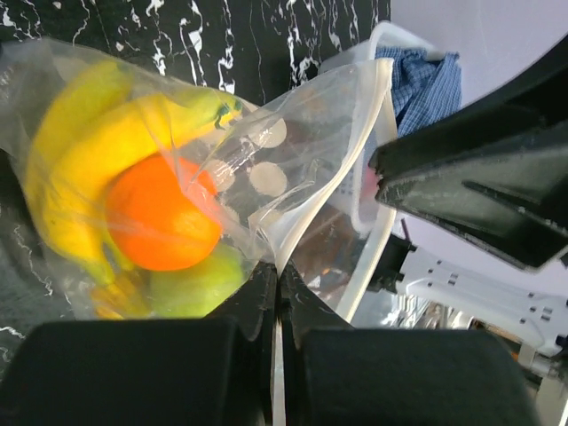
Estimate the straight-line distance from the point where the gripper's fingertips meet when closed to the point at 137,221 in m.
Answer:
0.10

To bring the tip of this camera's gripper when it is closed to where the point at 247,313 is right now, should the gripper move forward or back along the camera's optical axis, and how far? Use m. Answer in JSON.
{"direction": "back", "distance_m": 0.063}

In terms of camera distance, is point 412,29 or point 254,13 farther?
point 412,29

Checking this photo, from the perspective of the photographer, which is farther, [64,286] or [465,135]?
[64,286]

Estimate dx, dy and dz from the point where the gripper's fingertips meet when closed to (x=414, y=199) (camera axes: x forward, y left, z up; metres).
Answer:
(0.001, -0.058, 0.027)

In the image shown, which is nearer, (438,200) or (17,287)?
(438,200)

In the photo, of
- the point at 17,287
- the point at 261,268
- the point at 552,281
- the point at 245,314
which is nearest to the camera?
the point at 245,314

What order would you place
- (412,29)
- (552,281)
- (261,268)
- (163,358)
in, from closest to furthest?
(163,358), (261,268), (552,281), (412,29)

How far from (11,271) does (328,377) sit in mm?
327

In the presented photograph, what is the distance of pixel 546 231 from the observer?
14.8 cm

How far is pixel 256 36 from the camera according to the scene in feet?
1.31

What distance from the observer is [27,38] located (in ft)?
0.81

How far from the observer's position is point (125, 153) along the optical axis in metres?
0.19

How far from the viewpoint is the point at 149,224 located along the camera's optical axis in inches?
7.72

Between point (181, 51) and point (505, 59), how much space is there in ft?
1.74

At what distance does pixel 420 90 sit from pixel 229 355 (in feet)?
1.69

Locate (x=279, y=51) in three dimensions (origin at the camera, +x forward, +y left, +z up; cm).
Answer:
(43.2, 0.8, 20.6)

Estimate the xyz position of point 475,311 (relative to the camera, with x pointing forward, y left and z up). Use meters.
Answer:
(0.433, -0.240, -0.120)

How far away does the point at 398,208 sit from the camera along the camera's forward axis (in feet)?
0.51

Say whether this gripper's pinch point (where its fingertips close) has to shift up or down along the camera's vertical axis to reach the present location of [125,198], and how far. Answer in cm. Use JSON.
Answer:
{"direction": "up", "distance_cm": 2.9}

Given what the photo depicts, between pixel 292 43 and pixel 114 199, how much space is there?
13.66 inches

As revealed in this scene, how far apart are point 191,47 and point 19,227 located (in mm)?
224

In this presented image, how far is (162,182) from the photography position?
0.637 ft

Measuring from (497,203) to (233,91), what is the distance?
319 mm

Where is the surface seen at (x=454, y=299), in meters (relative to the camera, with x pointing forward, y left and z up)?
(0.445, -0.220, -0.108)

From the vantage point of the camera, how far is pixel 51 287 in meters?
0.29

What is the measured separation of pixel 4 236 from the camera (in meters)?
0.26
